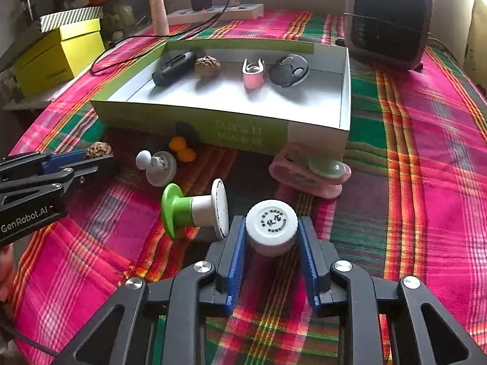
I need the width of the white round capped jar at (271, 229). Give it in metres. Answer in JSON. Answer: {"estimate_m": 0.026}
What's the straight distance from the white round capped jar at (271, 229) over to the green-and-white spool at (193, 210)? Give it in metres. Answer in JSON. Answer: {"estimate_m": 0.041}
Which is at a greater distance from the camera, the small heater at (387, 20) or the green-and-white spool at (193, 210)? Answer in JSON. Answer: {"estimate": "small heater"}
